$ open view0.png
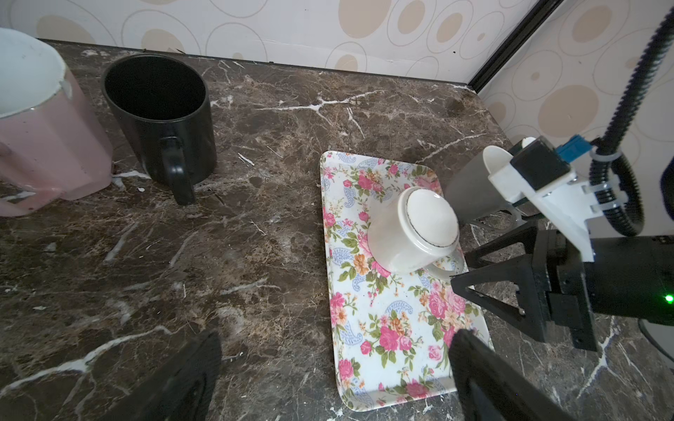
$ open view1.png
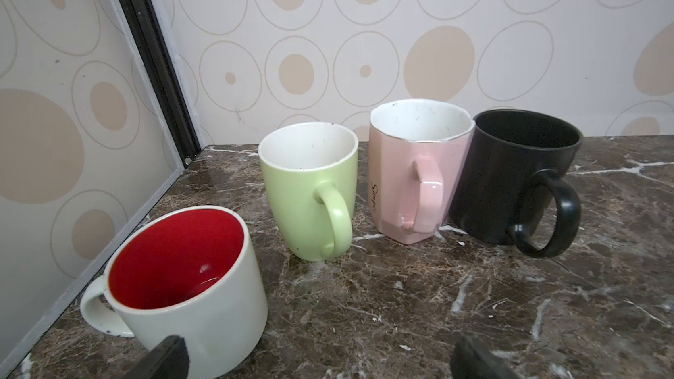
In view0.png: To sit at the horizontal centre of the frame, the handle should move right.
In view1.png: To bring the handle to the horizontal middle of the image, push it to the left.
